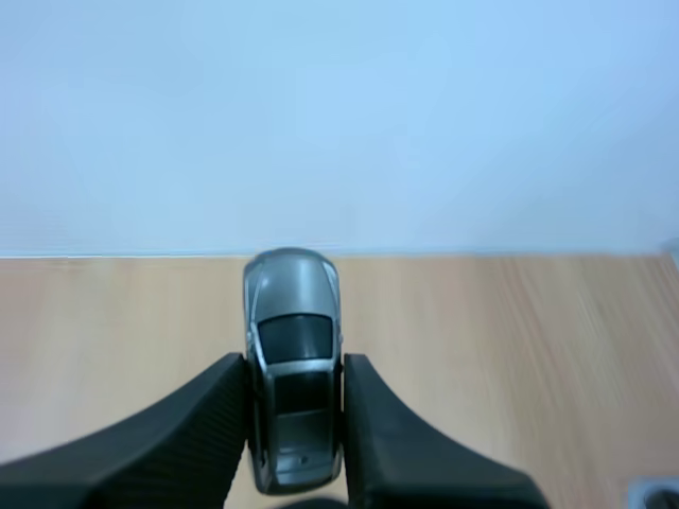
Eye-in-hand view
Q: Hey, which is nearer the camera, the surface at 371,354 or the surface at 456,55?
A: the surface at 456,55
Q: How much distance separates the camera from the surface at 613,271? Roughly is fine.
A: 15 inches
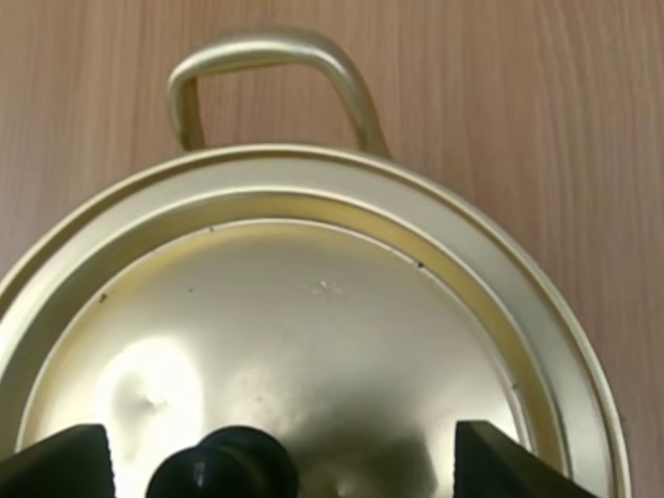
Q: Hey, which is nearer the camera, the surface at 319,393 or the surface at 601,189?
A: the surface at 319,393
Q: How much distance separates the camera from the surface at 299,98? Roughly is fine.
A: 10 inches
